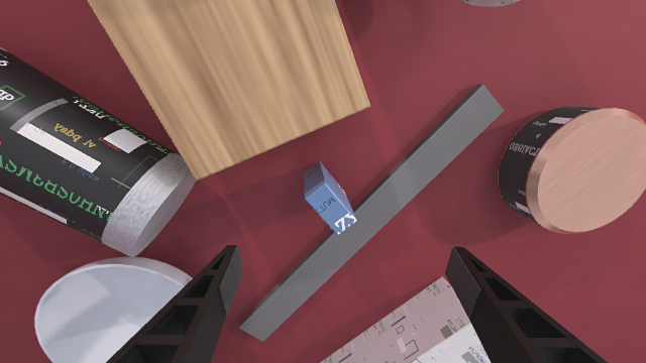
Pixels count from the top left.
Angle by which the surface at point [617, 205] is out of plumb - 90 degrees
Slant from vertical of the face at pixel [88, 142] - 39 degrees
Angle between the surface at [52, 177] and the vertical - 79 degrees
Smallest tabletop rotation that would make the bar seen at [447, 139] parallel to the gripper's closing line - 48 degrees
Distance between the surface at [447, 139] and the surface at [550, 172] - 6.3 cm
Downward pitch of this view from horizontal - 72 degrees
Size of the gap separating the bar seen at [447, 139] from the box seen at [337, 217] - 1.5 cm
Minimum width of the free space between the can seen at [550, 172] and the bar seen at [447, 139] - 2.0 cm
